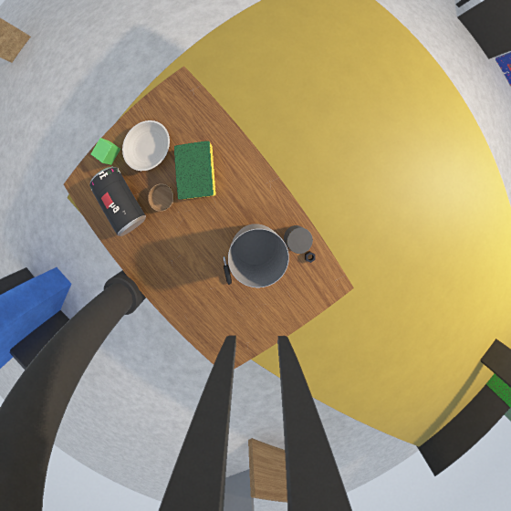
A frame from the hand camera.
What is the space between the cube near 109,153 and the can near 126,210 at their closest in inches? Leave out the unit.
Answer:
0.9
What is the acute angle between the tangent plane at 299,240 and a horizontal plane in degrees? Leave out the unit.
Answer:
0
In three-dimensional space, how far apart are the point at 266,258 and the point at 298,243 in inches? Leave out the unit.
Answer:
2.8
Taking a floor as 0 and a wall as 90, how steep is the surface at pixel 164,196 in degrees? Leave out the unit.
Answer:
0
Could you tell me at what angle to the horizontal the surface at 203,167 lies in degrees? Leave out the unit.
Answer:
0
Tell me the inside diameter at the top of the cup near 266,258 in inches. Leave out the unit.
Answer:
3.5
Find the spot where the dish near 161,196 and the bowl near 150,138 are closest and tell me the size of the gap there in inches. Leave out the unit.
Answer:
1.3
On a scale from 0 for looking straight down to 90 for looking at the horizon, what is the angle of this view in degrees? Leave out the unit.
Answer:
14
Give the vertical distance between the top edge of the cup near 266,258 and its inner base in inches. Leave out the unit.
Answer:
4.1
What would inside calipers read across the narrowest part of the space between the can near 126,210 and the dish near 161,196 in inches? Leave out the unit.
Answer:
0.7
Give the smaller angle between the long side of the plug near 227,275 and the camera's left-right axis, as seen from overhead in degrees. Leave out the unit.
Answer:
80
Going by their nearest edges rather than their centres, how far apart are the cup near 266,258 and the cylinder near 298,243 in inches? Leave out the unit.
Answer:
0.5
